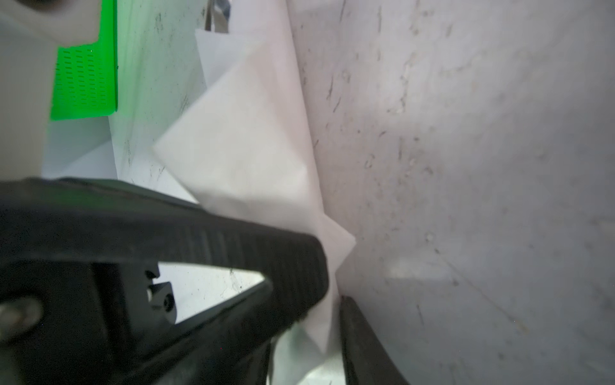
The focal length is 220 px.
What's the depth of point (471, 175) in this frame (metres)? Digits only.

0.061

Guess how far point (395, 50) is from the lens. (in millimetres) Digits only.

70

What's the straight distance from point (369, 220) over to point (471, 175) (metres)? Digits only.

0.036

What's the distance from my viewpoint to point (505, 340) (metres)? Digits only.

0.061

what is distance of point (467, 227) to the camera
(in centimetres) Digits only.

6.4

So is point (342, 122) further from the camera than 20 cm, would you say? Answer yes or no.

No.

